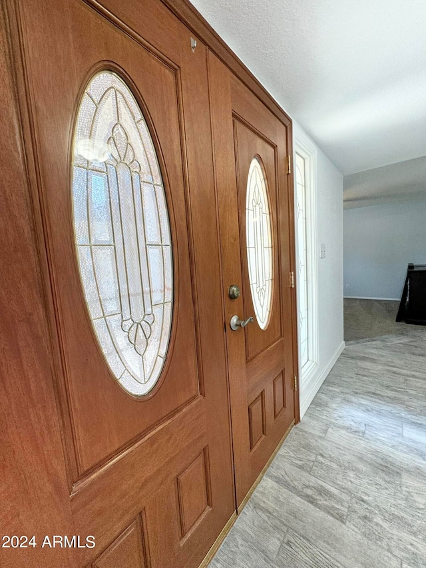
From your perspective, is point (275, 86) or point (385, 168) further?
point (385, 168)

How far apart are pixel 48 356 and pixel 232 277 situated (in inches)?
32.9

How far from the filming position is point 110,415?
742 mm

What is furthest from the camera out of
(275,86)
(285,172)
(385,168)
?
(385,168)

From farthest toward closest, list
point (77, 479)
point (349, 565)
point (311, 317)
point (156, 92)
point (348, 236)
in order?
point (348, 236) → point (311, 317) → point (349, 565) → point (156, 92) → point (77, 479)

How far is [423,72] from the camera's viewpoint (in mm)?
1439

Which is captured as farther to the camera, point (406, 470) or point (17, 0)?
point (406, 470)

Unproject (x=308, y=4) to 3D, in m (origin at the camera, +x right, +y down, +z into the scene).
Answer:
(0.37, -1.08, 0.99)

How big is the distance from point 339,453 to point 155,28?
2.45m

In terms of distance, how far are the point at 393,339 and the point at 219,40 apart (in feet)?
14.0

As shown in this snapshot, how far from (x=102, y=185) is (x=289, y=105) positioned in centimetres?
157

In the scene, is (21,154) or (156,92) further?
(156,92)

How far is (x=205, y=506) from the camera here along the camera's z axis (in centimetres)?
113

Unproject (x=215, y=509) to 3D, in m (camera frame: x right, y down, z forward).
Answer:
(0.01, 1.04, 1.18)

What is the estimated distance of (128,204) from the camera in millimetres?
792

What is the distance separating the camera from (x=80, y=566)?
67cm

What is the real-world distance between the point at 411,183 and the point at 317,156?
3.46 meters

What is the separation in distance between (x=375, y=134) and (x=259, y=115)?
1405 mm

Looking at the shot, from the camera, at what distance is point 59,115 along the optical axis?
62cm

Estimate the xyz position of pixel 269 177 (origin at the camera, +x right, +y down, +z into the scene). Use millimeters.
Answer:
(356, -667, 1597)

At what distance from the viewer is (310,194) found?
2.33 m

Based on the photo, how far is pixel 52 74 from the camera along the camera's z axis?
603 millimetres

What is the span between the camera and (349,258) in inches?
284
